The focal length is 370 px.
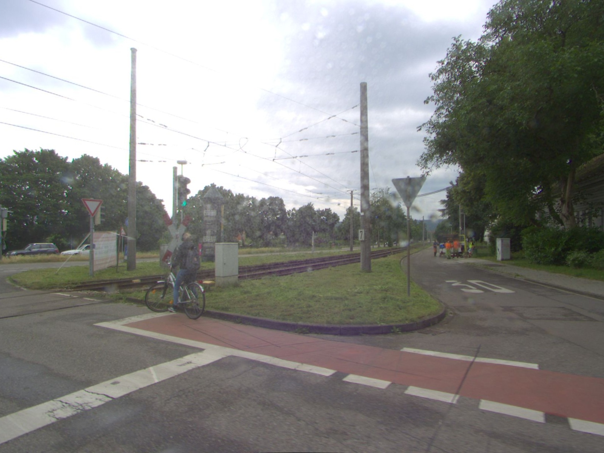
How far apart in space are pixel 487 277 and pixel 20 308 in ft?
56.0

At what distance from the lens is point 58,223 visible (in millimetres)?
47506

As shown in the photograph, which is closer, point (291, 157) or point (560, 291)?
point (560, 291)

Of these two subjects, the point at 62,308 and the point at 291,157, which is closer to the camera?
the point at 62,308

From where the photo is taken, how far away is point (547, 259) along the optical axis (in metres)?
19.9

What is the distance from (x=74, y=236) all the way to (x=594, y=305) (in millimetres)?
58682

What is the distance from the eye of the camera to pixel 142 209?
56.3 metres

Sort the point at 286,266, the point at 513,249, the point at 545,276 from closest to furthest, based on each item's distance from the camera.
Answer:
1. the point at 545,276
2. the point at 286,266
3. the point at 513,249

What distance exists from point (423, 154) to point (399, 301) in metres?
20.7

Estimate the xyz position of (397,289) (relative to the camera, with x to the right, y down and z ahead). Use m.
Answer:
(2.82, 1.79, 10.96)

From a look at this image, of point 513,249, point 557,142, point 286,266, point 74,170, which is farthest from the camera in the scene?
point 74,170

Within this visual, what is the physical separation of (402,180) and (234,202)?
221 ft

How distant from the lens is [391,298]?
27.9 feet

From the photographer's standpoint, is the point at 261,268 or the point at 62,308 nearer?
the point at 62,308

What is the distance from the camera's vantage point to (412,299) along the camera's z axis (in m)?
8.73

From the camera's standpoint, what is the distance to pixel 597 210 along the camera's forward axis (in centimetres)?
1969

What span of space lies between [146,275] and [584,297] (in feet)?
55.3

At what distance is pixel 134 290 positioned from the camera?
11.7m

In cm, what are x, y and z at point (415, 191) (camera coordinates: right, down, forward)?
(278, -83, 916)

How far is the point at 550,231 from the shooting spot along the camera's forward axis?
67.6 ft

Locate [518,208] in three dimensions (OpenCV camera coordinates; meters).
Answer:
(12.59, -0.99, 21.74)

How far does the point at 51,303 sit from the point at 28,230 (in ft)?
168

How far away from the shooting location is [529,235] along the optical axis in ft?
89.3
